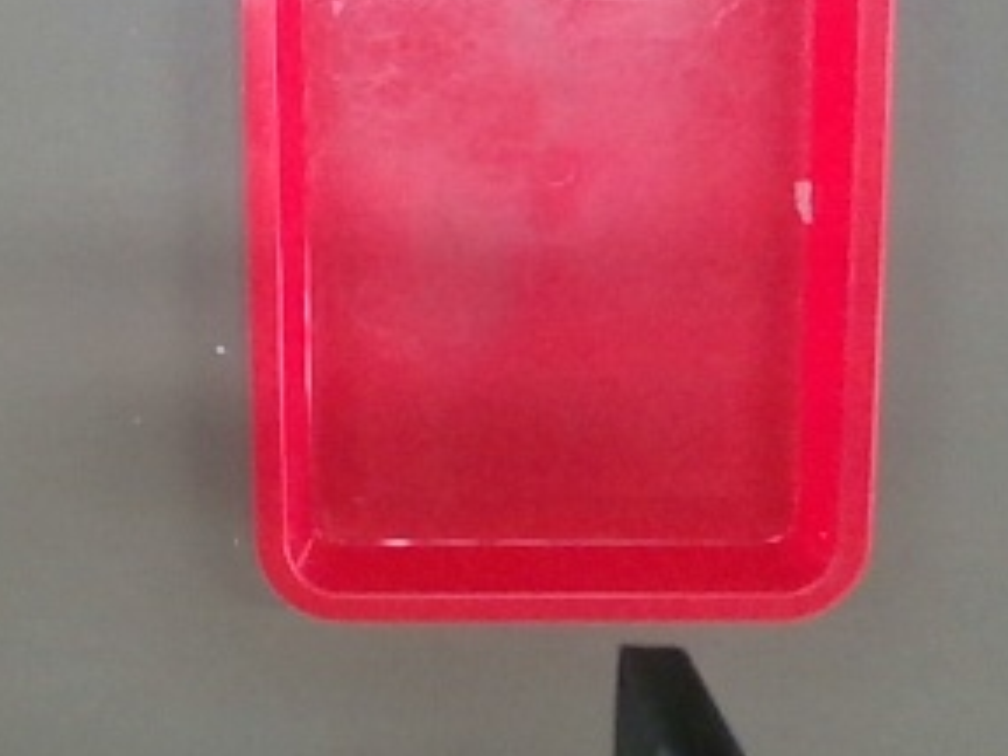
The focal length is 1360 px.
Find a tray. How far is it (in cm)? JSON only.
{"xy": [572, 78], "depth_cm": 58.1}
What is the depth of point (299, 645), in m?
0.624
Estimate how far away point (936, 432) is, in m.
0.595
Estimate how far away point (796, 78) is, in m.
0.577
